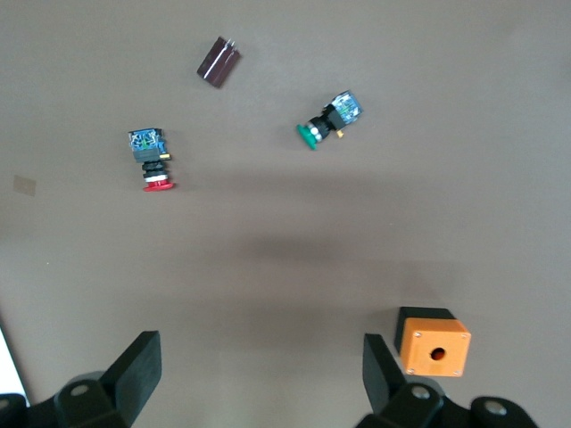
Prompt: How far is the orange box at (433, 343) from where the picture was taken (cm)?
Response: 46.4 cm.

Prompt: am i right that the surface at (80, 395) is further from camera than the red button at (153, 160)
(Y/N)
Response: N.

Prompt: How far away does the surface at (235, 211) sit from the point where this was shot (cm)?
Response: 48.1 cm.

Prompt: quick q: the green-capped button at (329, 119) under 20 cm from the cam? (Y/N)
Response: N.

Prompt: does the surface at (253, 44) sit closer to the lens than the surface at (285, 312) does
(Y/N)
Response: Y.

Prompt: camera to the surface at (550, 62) distance pls
In cm, please.
Response: 42.8 cm.

